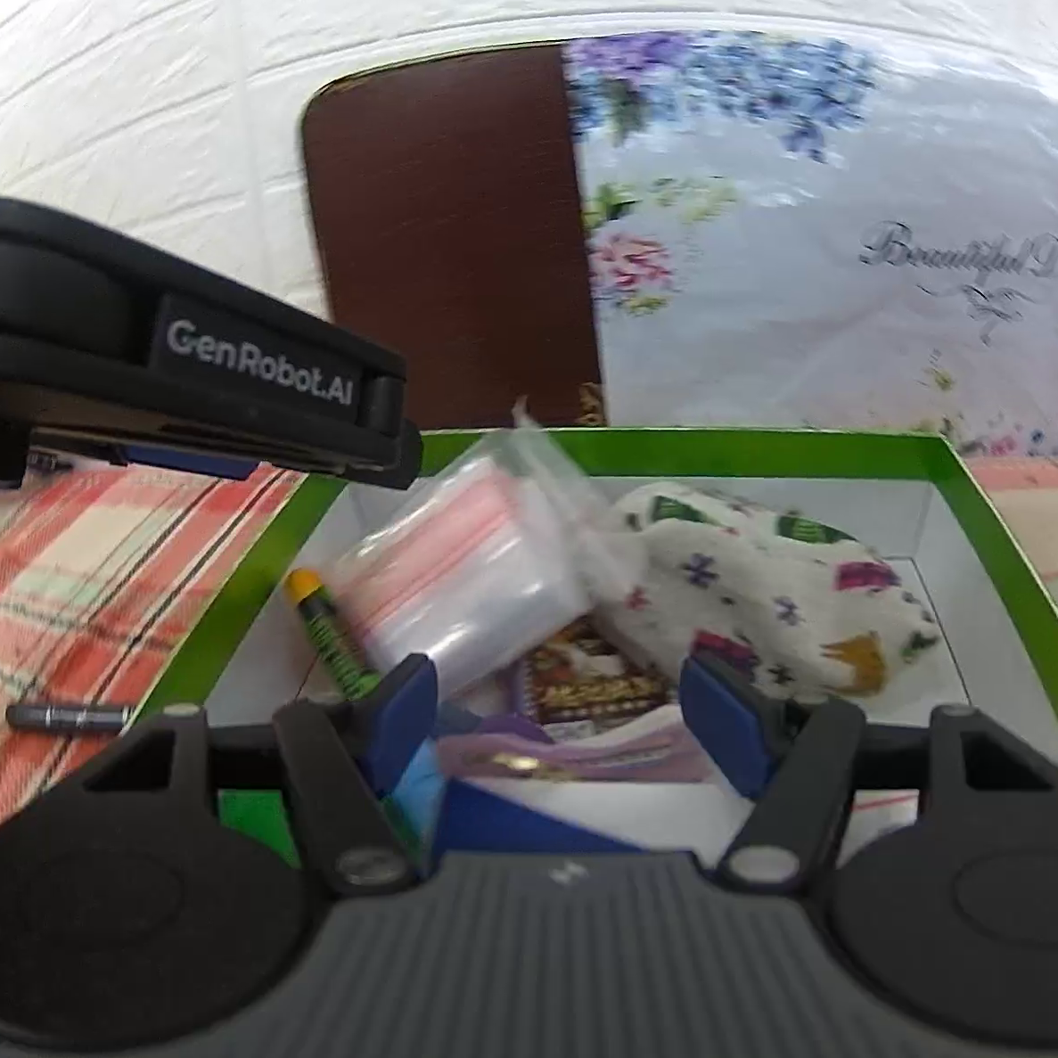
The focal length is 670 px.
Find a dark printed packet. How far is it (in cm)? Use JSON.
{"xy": [594, 683], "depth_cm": 22.5}
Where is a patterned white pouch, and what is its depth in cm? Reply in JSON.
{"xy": [780, 594], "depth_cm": 20.4}
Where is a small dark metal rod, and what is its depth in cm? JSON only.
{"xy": [70, 716], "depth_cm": 22.5}
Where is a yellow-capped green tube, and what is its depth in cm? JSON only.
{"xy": [329, 631], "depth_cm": 21.7}
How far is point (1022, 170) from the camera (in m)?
0.281
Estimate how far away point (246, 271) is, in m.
0.389
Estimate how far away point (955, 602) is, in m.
0.238
